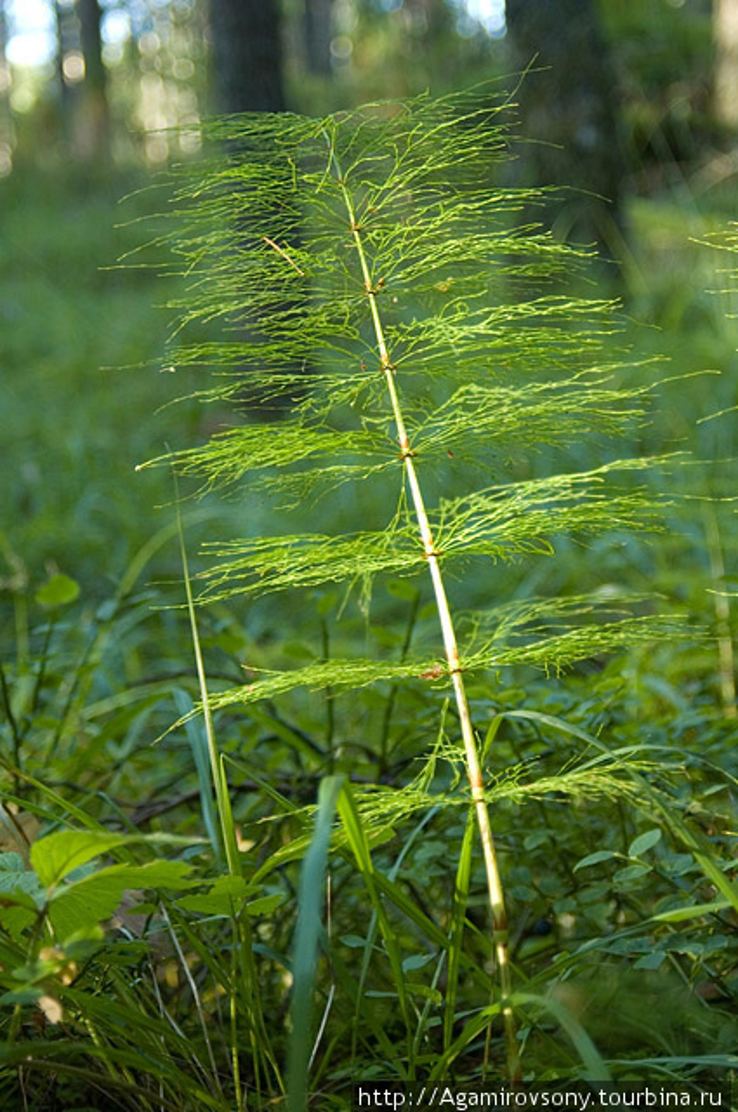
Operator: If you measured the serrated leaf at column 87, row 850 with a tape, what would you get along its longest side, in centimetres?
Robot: 6.7
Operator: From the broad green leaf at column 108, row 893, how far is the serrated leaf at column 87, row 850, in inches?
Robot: 2.7
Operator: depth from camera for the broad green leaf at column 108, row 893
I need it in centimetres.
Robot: 72.8
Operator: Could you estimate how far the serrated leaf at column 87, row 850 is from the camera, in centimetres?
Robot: 66.5
